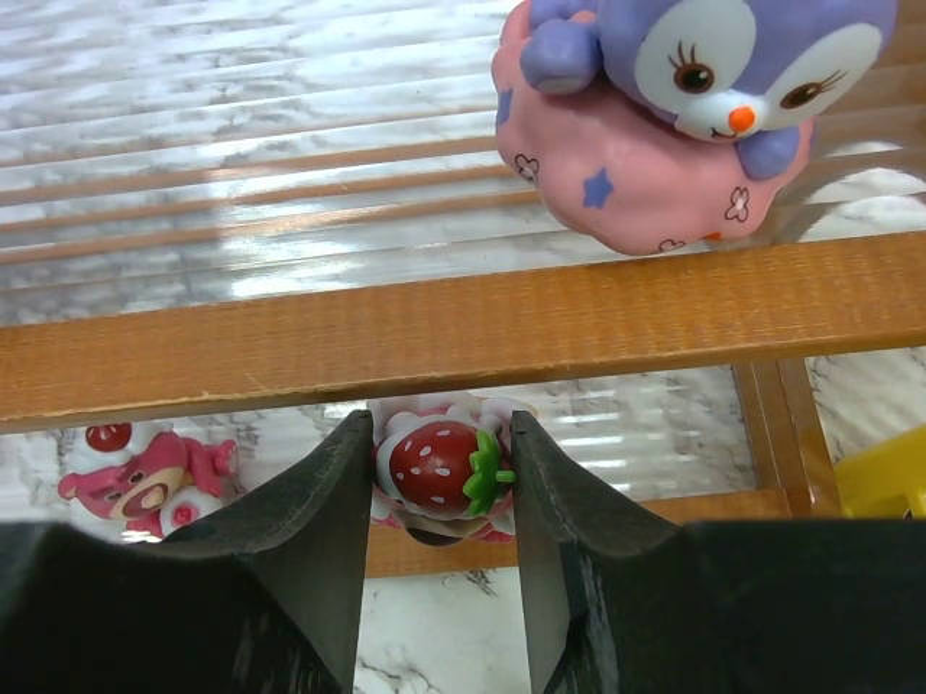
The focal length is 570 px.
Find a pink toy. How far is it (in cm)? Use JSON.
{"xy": [152, 477], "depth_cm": 19.5}
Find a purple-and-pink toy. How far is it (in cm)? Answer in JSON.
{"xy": [657, 116], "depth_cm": 7.8}
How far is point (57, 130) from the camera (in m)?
0.320
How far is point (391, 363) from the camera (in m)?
0.102
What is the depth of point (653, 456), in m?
0.246
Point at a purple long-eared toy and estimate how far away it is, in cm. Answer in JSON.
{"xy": [731, 71], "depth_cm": 6.7}
